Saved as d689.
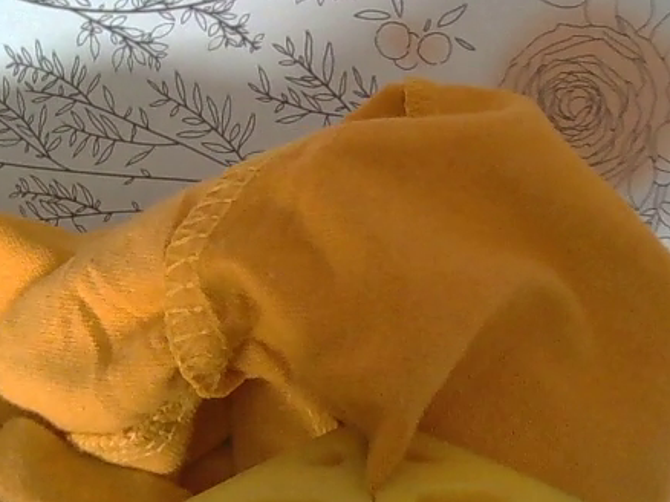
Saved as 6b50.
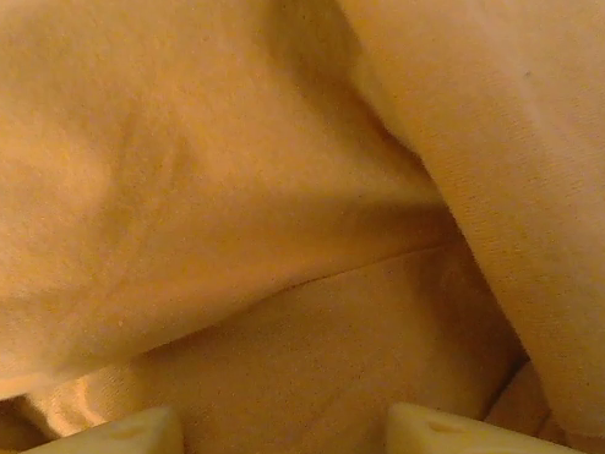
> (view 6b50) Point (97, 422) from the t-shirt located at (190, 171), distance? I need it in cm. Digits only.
5.5
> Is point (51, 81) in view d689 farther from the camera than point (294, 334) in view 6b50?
yes
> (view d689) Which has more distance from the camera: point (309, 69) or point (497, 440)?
point (309, 69)
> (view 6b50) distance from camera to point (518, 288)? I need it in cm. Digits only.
8.1
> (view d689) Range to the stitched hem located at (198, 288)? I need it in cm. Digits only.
9.0
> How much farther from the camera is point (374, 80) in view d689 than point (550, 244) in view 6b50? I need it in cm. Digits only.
7.1
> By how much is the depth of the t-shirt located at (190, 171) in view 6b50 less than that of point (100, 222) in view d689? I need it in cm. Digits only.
8.1
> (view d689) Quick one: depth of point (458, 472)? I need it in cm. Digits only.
7.5
